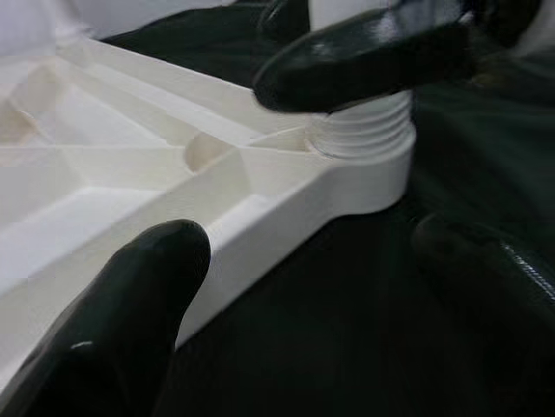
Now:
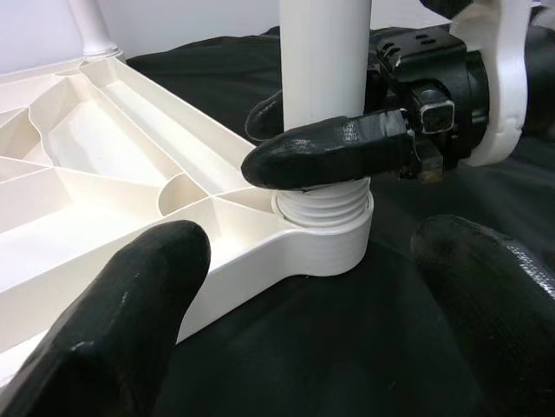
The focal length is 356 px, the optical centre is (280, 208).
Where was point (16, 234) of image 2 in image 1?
[26, 231]
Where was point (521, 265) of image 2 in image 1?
on the gripper
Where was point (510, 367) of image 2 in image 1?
on the gripper
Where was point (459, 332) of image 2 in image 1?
on the gripper
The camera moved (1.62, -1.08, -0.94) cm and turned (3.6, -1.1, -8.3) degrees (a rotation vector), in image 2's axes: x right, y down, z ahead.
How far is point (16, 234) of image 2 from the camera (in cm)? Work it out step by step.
In image 1: (26, 231)
Lens distortion: small
Without the rotation = (26, 231) rotated by (-3.6, 1.1, 8.3) degrees = (33, 217)
Shift in x = 33 - 16 = 17 px
Pixels from centre = 33 - 280 = -247 px
Depth = (focal length * move right - pixels from centre * move ahead) / shift = (356 * 1.62 - (-247) * (-0.94)) / 17 = (576.72 - 232.18) / 17 = 344.54 / 17 = 20.3 cm
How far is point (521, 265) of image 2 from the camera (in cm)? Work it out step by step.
In image 1: it moves with the camera, so can't triangulate
Estimated depth ≈ 6.8 cm
